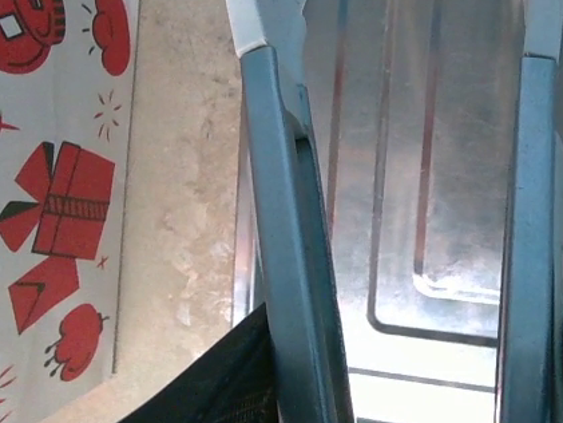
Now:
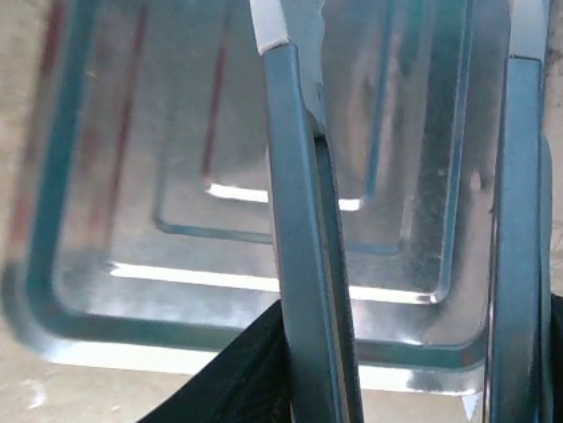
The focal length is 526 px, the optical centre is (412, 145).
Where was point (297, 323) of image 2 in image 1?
on the gripper
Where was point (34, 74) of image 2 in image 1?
[228, 158]
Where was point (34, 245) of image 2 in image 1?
hidden
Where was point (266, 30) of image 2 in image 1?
moved
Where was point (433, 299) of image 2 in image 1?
out of view
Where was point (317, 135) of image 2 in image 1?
on the gripper
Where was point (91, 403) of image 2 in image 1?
out of view
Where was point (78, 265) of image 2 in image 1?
hidden
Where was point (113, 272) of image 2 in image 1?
hidden
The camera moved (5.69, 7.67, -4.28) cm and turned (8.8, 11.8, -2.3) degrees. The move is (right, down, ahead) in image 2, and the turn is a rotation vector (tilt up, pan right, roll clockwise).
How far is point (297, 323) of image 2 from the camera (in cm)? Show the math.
Same point in image 1: it moves with the camera, so can't triangulate
Depth ≈ 8.0 cm
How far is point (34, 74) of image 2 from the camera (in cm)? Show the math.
Same point in image 1: (228, 158)
Lens distortion: small
Corrected for the turn = (228, 158) rotated by (-8.8, -11.8, 2.3) degrees = (88, 235)
Shift in y = 235 − 74 = 161 px
Pixels from centre = 235 − 145 = 90 px
Depth = (focal length × move down − pixels from centre × move ahead) / shift = (526 × 7.67 − 90 × (-4.28)) / 161 = (4034.42 − (-385.2)) / 161 = 4419.62 / 161 = 27.5 cm
